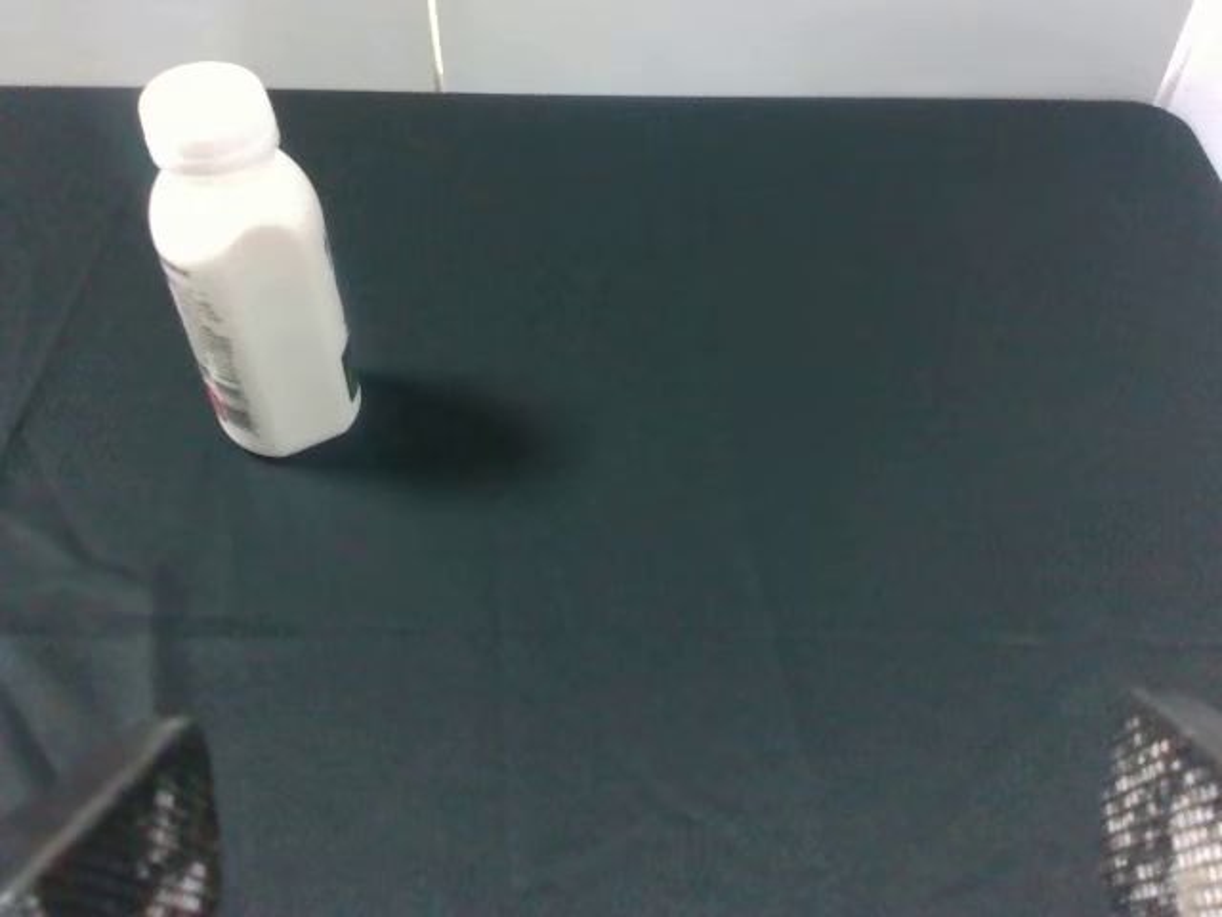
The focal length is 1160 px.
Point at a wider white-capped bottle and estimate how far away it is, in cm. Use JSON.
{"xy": [235, 214], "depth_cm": 39.1}
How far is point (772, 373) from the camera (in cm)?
52.2
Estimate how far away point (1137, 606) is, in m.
0.44
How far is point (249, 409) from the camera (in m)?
0.45
